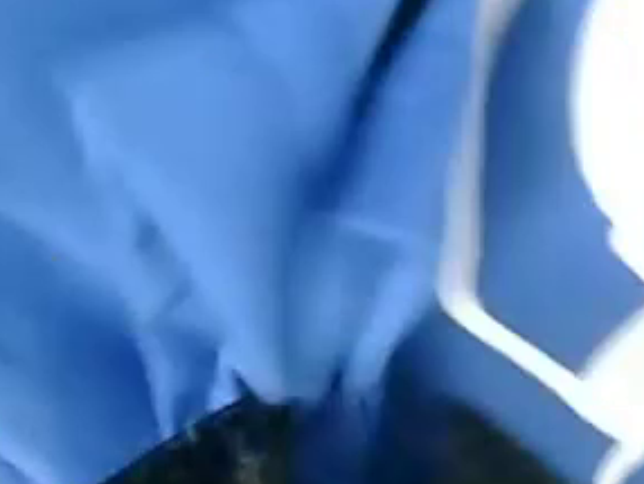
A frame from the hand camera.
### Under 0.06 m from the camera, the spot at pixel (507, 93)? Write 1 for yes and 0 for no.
0

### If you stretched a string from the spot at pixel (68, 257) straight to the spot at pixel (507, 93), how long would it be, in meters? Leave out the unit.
0.055

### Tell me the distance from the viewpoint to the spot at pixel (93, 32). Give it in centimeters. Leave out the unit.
11.3

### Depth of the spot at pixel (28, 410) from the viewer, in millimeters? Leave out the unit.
129

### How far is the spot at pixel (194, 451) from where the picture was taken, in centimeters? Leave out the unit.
11.7

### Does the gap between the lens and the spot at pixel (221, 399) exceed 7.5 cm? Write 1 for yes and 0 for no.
1

